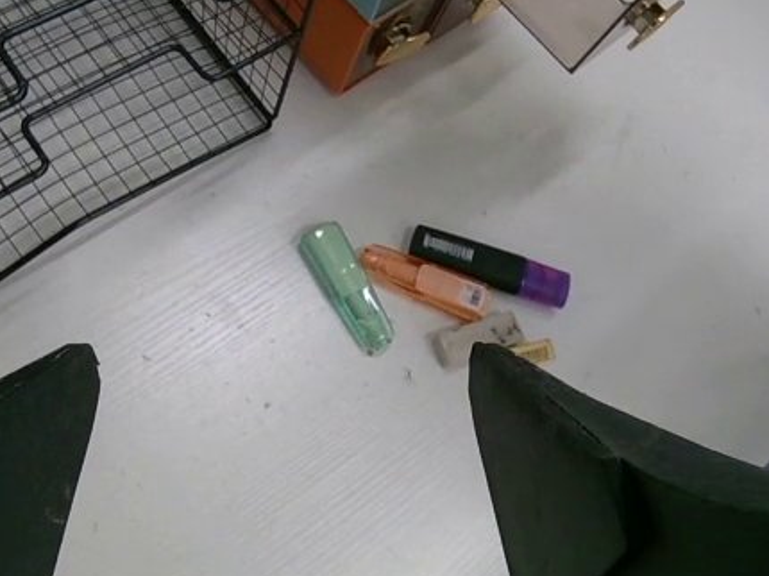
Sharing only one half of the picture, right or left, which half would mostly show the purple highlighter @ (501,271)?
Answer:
Right
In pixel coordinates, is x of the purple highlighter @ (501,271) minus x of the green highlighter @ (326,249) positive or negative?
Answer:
Positive
